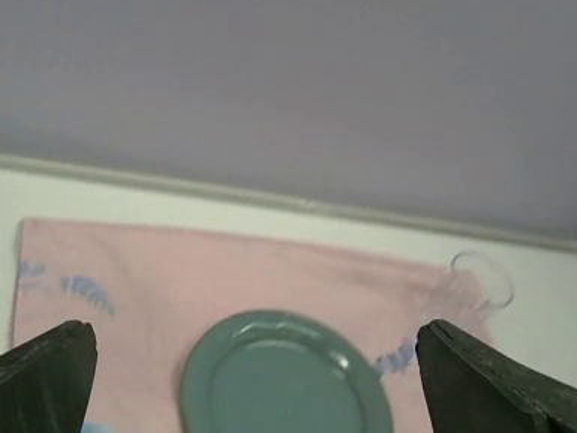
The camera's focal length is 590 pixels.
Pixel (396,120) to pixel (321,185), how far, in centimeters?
I get 13.7 cm.
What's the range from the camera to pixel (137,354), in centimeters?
Approximately 55.8 cm.
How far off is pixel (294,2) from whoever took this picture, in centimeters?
Looks like 62.5 cm.
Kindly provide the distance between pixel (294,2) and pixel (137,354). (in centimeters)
Approximately 39.2 cm.
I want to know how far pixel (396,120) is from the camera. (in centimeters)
I'd estimate 76.1 cm.
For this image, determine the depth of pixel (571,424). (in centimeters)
That's 7.6 cm.
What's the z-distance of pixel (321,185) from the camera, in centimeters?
It's 82.6 cm away.
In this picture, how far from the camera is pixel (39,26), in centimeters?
59.9 cm from the camera.
